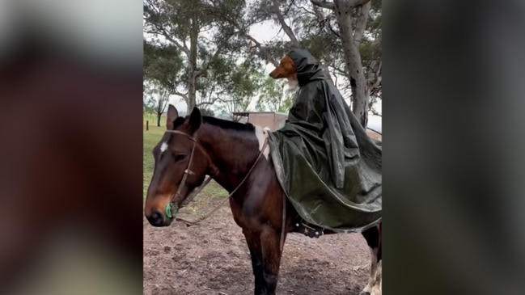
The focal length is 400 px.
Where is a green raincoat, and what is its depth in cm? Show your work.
Pixel: (326, 156)
Endpoints: (295, 49), (350, 230)
Apparent size = √((350 - 295)² + (230 - 49)²) = 189 px
True size ≈ 112.0 cm
Distance = focal length · true size / apparent size = 400 · 112.0 / 189 = 237.0 cm
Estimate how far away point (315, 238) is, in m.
2.41
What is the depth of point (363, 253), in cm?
240.9
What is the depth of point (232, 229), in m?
2.34
